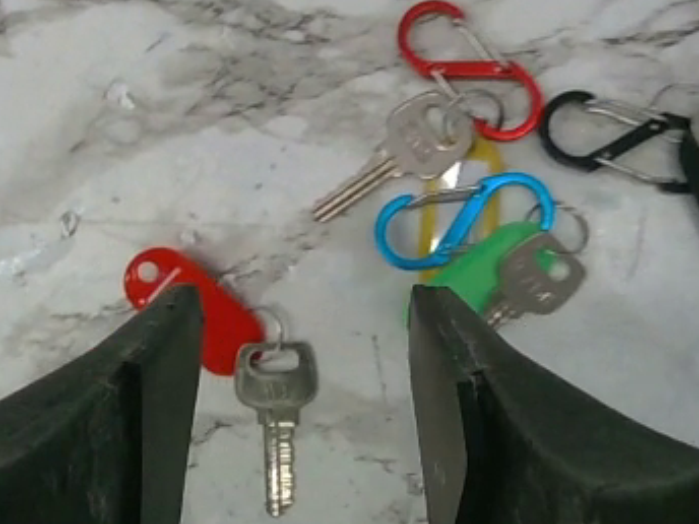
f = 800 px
Which way should a virtual pan shift the view, right or left, so that the green-tagged key at x=470, y=277 drifts toward the edge? Answer: left
Shove the red-tagged key at x=230, y=323 toward the green-tagged key at x=470, y=277: does it go right or left in this picture? Answer: right
